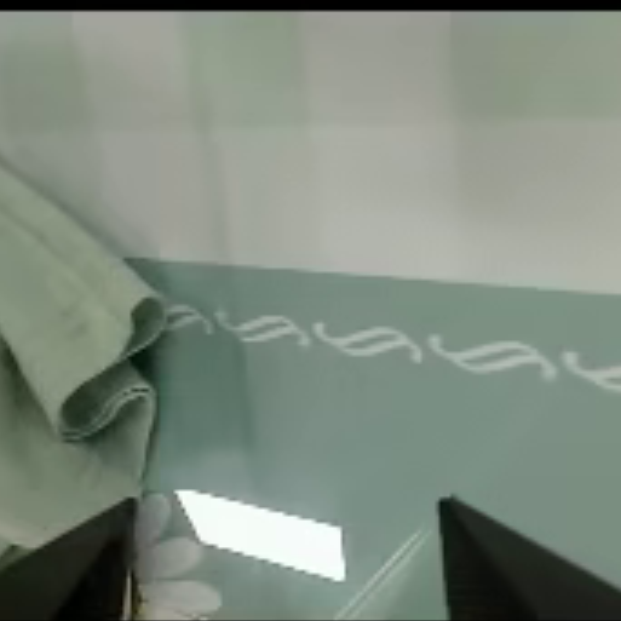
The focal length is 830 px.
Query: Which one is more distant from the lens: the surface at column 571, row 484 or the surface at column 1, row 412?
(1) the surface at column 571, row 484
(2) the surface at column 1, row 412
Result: 2
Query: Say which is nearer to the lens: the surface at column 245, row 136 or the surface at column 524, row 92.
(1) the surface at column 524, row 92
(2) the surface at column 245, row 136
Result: 1
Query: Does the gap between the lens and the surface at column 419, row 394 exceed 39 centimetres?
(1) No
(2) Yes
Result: 1
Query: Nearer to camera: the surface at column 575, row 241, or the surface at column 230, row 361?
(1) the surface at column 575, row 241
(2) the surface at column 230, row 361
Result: 1
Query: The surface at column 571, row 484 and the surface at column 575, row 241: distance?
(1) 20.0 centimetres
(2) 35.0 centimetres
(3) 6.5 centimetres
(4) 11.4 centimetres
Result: 3
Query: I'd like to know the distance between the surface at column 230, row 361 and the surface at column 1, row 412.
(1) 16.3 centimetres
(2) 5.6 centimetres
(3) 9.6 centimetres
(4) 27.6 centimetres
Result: 3
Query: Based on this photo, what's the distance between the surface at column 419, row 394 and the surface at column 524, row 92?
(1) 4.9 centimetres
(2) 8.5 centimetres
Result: 2
